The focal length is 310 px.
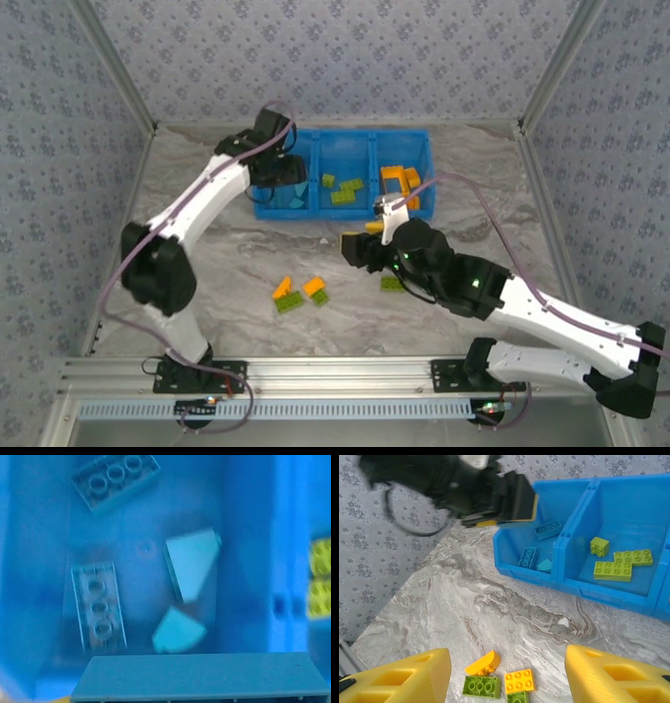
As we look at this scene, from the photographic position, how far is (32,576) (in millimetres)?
195

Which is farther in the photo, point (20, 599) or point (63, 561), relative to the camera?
point (63, 561)

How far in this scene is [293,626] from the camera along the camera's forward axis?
156 millimetres

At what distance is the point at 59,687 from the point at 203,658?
0.14 meters

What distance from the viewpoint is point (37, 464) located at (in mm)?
199

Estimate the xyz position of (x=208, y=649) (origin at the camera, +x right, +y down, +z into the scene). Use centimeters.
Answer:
(3.5, 5.8, 25.4)

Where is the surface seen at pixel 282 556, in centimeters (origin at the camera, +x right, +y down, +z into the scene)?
(6.2, -1.2, 16.0)

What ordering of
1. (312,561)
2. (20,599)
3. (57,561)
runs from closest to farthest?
(20,599) < (57,561) < (312,561)

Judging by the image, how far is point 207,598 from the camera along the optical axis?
0.26 m

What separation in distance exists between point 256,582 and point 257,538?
26mm

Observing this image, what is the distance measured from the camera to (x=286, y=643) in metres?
0.15

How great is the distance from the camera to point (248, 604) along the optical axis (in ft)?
0.62

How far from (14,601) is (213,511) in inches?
6.77

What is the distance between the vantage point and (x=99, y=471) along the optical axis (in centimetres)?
25.1

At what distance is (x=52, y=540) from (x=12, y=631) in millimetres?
80

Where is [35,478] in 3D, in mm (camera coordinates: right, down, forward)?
(-76, -59, 194)

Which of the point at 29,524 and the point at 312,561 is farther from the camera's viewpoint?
the point at 312,561

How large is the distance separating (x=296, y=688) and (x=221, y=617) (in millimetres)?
170

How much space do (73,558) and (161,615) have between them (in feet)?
0.28

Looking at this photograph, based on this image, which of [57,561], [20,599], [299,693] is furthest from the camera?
[57,561]

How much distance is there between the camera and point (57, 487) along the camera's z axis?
0.773 ft

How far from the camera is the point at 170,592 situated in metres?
0.26

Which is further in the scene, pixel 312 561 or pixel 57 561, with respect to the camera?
pixel 312 561
